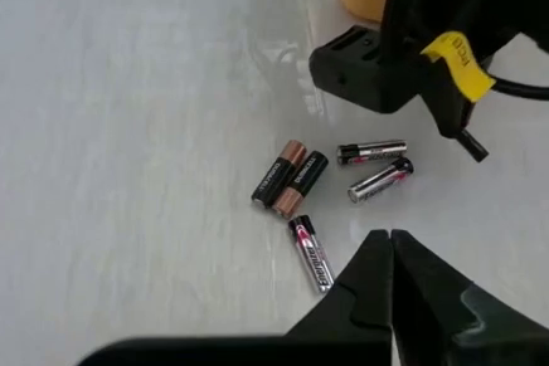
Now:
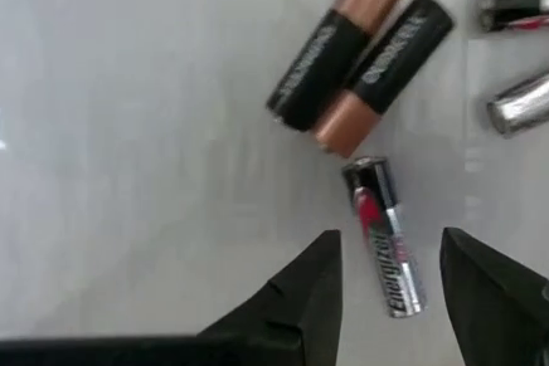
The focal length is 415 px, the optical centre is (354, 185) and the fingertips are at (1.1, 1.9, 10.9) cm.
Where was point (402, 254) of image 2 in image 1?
[321, 255]
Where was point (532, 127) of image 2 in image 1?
[366, 197]
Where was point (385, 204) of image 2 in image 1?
[310, 233]
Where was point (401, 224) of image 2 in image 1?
[318, 242]
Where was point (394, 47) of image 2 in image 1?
[306, 169]
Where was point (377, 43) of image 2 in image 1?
[298, 169]
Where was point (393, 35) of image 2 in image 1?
[305, 165]
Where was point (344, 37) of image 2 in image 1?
[284, 167]
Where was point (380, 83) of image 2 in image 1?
[303, 183]
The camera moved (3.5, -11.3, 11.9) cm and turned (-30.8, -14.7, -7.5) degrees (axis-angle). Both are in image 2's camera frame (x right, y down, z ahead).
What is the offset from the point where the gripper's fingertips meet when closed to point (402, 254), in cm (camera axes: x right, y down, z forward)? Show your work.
In image 1: (321, 255)
Lens distortion: small
Corrected for the turn = (321, 255) rotated by (30.8, 14.7, 7.5) degrees = (438, 25)
Disparity in y = 25 - 254 = -229 px
Pixels from centre = 25 - 185 = -160 px
Depth = (focal length * move down - pixels from centre * move ahead) / disparity = (415 * (-11.3) - (-160) * 11.9) / (-229) = (-4689.5 - (-1904)) / (-229) = -2785.5 / (-229) = 12.2 cm
Right of the camera = (x - centre x) * depth / focal length = (402 - 354) * 12.2 / 415 = 1.4 cm
Down from the camera = (y - centre y) * depth / focal length = (254 - 185) * 12.2 / 415 = 2.0 cm
Offset = (right, down, depth) - fingertips = (1.4, 2.0, 12.2) - (1.1, 1.9, 10.9) = (0.3, 0.1, 1.3) cm
Is that point where the fingertips would close? maybe
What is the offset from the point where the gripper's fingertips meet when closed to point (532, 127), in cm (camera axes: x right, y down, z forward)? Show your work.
In image 1: (366, 197)
Lens distortion: small
Corrected for the turn = (366, 197) rotated by (30.8, 14.7, 7.5) degrees = (503, -42)
Disparity in y = -42 - 127 = -169 px
Pixels from centre = -42 - 185 = -227 px
Depth = (focal length * move down - pixels from centre * move ahead) / disparity = (415 * (-11.3) - (-227) * 11.9) / (-169) = (-4689.5 - (-2701.3)) / (-169) = -1988.2 / (-169) = 11.8 cm
Right of the camera = (x - centre x) * depth / focal length = (532 - 354) * 11.8 / 415 = 5.1 cm
Down from the camera = (y - centre y) * depth / focal length = (127 - 185) * 11.8 / 415 = -1.6 cm
Offset = (right, down, depth) - fingertips = (5.1, -1.6, 11.8) - (1.1, 1.9, 10.9) = (4.0, -3.5, 0.9) cm
Is that point where the fingertips would close? no
